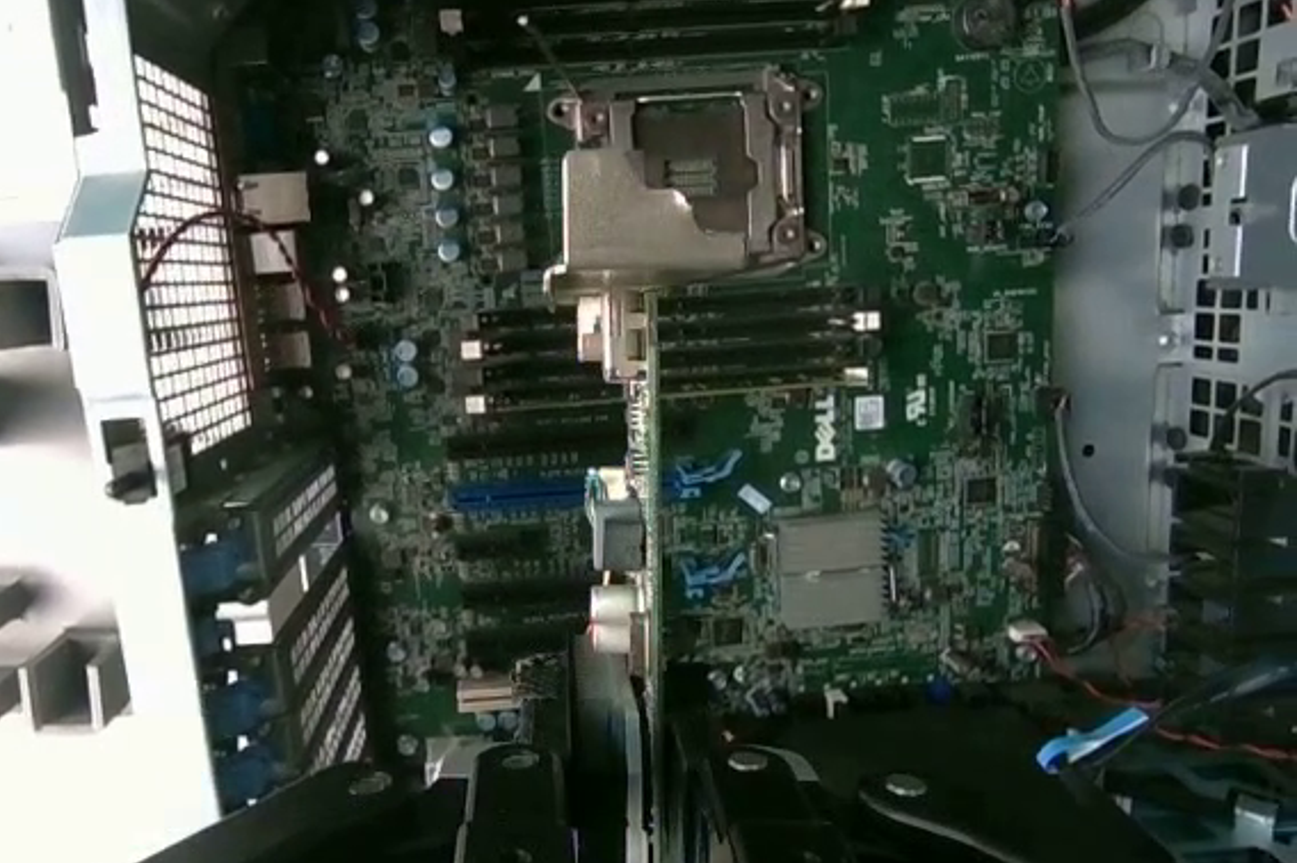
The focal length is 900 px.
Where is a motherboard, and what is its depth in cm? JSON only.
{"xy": [832, 396], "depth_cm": 35.5}
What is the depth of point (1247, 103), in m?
0.329
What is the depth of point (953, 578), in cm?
37.0
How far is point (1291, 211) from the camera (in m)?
0.269
